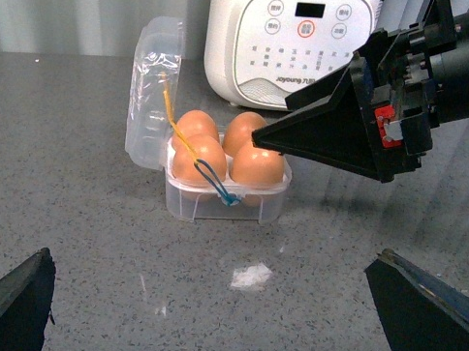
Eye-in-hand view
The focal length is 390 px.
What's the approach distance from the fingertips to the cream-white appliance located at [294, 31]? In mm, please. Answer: 376 mm
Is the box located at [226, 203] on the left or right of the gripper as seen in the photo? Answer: Right
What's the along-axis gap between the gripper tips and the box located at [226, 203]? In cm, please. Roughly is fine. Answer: 17 cm
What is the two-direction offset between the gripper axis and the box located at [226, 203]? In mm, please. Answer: 29 mm right; 94 mm down
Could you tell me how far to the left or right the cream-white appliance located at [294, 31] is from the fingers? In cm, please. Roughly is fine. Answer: 12 cm right
